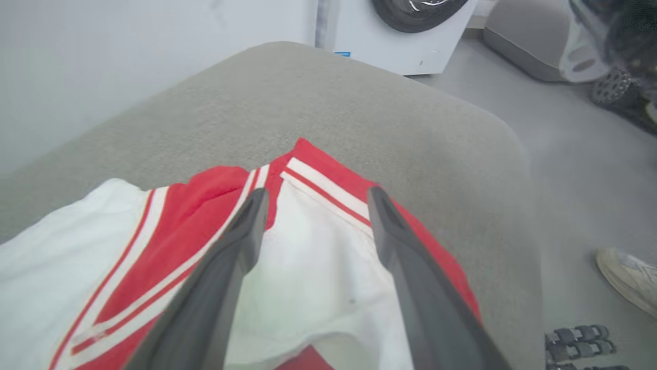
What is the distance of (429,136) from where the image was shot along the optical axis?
31.8 centimetres

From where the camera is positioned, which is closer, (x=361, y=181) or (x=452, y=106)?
(x=361, y=181)

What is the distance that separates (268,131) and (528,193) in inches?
12.31

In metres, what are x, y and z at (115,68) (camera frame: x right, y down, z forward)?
(-0.382, -0.201, 0.441)

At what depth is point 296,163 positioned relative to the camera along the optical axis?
0.24m

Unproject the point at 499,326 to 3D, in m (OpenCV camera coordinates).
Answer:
(0.139, 0.119, 0.193)

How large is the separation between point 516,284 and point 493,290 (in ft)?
0.10

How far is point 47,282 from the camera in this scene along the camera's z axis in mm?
145

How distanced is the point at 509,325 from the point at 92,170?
0.37 meters

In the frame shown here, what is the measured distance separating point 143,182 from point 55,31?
0.38 m

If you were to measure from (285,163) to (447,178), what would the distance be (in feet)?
0.60

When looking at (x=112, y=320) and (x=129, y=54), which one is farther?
(x=129, y=54)

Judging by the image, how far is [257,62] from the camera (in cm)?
36.0

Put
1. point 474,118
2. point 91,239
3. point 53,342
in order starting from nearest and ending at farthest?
point 53,342 → point 91,239 → point 474,118

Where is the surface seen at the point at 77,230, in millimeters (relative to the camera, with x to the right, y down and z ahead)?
(-173, 37, 168)

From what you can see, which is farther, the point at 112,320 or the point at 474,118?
the point at 474,118

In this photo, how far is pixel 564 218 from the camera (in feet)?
2.72

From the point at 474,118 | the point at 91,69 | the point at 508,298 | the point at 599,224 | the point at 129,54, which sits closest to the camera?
the point at 508,298

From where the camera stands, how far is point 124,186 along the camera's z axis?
0.20 m

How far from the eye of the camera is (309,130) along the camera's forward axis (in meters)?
0.28

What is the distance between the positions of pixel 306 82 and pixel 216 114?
133 millimetres

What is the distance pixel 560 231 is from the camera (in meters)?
0.79

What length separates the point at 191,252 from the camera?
6.76 inches
